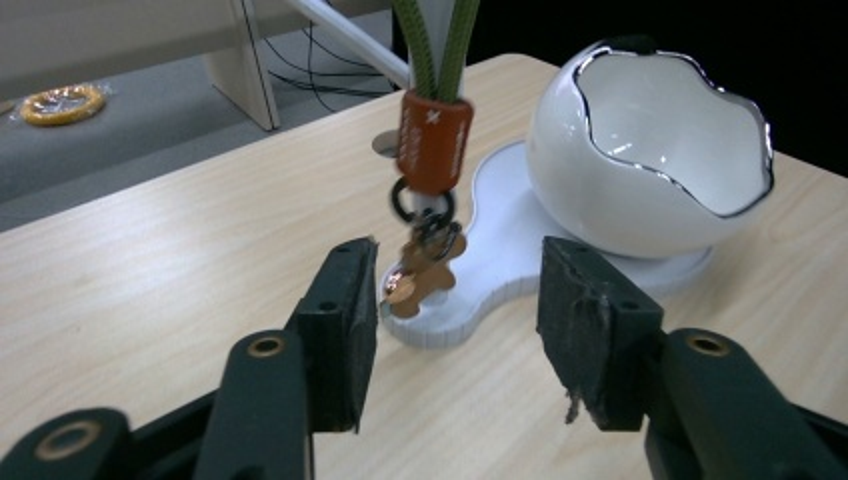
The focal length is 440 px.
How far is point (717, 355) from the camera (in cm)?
6.4
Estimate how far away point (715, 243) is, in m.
0.226
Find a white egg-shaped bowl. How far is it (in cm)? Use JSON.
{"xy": [649, 145], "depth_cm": 29.1}
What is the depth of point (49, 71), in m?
1.108
